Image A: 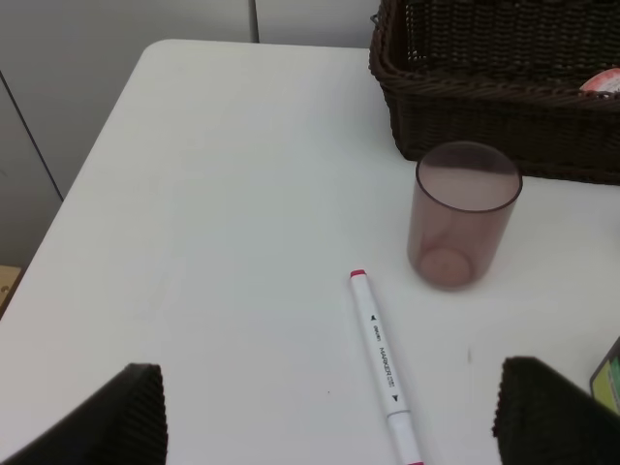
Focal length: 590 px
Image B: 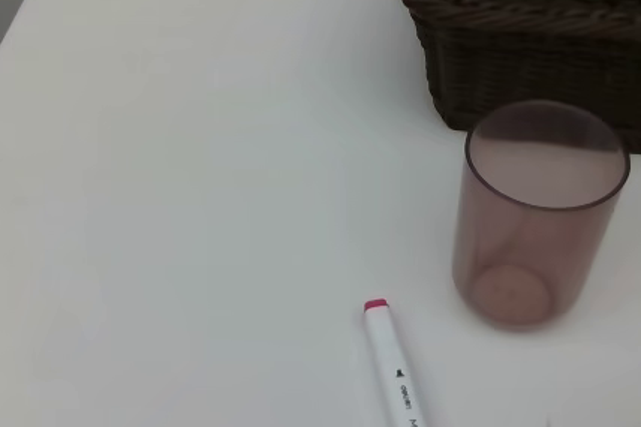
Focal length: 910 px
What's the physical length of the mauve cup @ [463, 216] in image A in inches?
4.0 inches
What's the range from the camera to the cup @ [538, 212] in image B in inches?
13.4 inches
